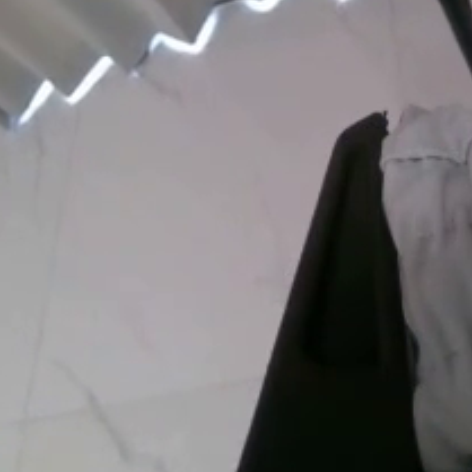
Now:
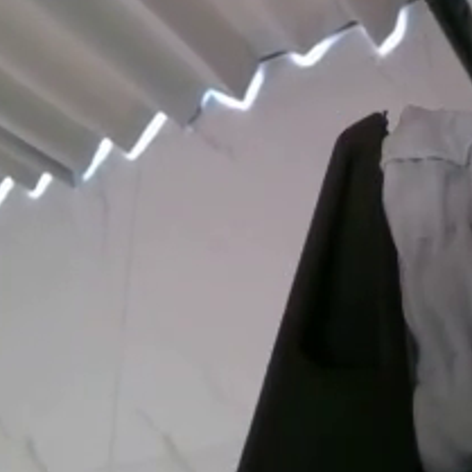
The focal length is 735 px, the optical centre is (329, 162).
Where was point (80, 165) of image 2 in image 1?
[17, 109]
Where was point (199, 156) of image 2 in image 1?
[144, 102]
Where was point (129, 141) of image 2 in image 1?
[71, 84]
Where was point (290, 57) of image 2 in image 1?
[245, 2]
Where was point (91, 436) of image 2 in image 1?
[9, 392]
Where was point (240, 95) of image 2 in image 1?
[191, 40]
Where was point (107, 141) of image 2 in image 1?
[47, 84]
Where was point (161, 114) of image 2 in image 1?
[106, 57]
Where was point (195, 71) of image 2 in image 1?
[148, 15]
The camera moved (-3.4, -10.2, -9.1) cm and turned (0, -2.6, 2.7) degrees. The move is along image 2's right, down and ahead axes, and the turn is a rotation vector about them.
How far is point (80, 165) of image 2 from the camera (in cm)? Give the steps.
In image 1: (17, 109)
Lens distortion: small
With the camera's turn undone = (17, 109) rotated by (0, 2.6, -2.7) degrees = (54, 124)
Shift in y = 124 − 165 = -41 px
Pixels from centre = 124 − 162 = -38 px
Depth = (focal length × move down − pixels from centre × move ahead) ÷ shift = (735 × (-10.2) − (-38) × (-9.1)) ÷ (-41) = (-7497 − 345.8) ÷ (-41) = -7842.8 ÷ (-41) = 191.3 cm
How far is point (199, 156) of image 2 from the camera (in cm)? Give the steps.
In image 1: (144, 102)
Lens distortion: small
With the camera's turn undone = (144, 102) rotated by (0, 2.6, -2.7) degrees = (176, 111)
Shift in y = 111 − 156 = -45 px
Pixels from centre = 111 − 162 = -51 px
Depth = (focal length × move down − pixels from centre × move ahead) ÷ shift = (735 × (-10.2) − (-51) × (-9.1)) ÷ (-45) = (-7497 − 464.1) ÷ (-45) = -7961.1 ÷ (-45) = 176.9 cm
